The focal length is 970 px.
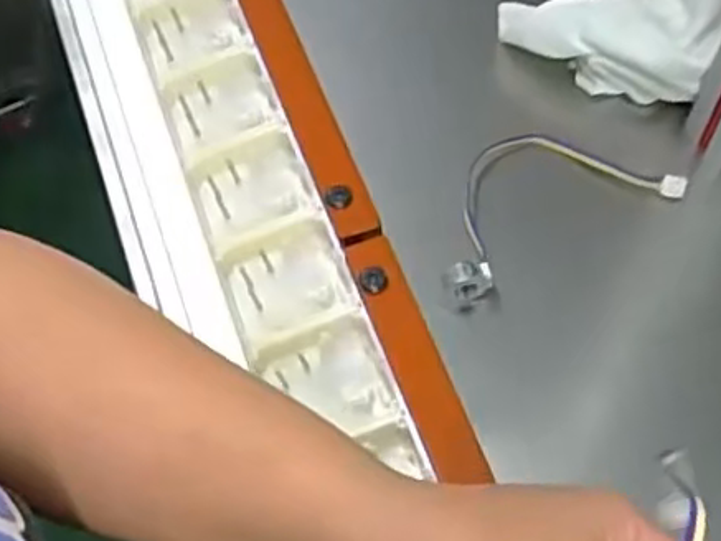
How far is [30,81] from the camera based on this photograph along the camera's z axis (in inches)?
60.99

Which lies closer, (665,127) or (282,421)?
(282,421)

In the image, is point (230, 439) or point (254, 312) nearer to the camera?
point (230, 439)

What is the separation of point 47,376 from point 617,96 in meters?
0.443

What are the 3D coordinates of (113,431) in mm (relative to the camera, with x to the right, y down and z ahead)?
(-75, 49, 296)

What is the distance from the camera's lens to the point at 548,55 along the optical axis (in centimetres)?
63.2

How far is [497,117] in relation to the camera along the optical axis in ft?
2.290

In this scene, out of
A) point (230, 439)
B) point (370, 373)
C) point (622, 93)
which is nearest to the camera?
point (230, 439)

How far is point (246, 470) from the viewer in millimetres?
292

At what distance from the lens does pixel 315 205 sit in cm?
42.3

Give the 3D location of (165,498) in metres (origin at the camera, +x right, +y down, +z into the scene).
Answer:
(-0.060, 0.070, 0.300)

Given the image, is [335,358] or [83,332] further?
[335,358]

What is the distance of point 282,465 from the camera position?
0.292 metres

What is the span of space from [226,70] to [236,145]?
0.047 m

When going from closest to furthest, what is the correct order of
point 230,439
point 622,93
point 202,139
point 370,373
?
point 230,439 < point 370,373 < point 202,139 < point 622,93

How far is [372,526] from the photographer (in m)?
0.279

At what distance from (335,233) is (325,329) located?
0.047 metres

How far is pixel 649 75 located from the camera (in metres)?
0.599

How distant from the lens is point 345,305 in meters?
0.398

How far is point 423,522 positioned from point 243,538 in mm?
59

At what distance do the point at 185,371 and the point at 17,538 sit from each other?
0.251ft

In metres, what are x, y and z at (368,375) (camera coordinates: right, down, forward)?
(0.003, 0.044, 0.406)
